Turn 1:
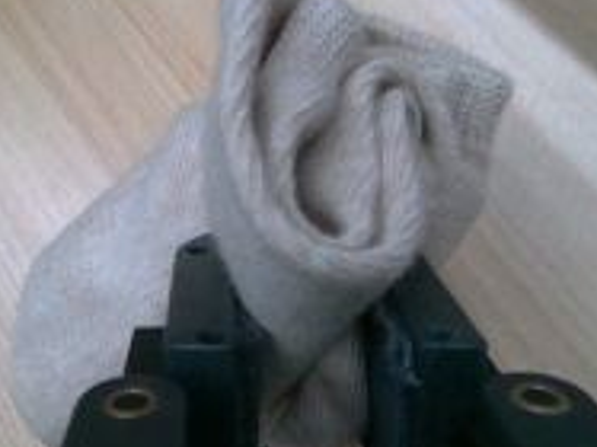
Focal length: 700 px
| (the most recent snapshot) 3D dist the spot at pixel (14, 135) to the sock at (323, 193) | 11.6 centimeters. |
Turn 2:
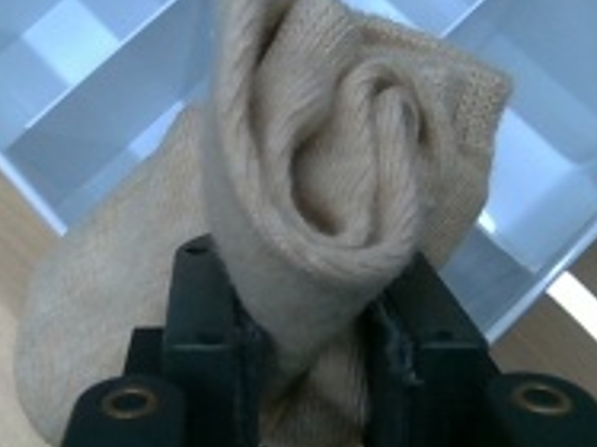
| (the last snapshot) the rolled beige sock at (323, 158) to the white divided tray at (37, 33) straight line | 21.1 centimeters. |
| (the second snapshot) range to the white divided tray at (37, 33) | 25.4 centimeters. |
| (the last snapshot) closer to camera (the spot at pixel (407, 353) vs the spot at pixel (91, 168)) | The spot at pixel (407, 353). |
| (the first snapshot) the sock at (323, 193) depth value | 8.1 centimeters. |
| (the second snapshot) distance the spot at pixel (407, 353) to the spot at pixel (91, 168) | 18.3 centimeters. |
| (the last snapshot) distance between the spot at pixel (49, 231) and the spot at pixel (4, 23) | 7.7 centimeters. |
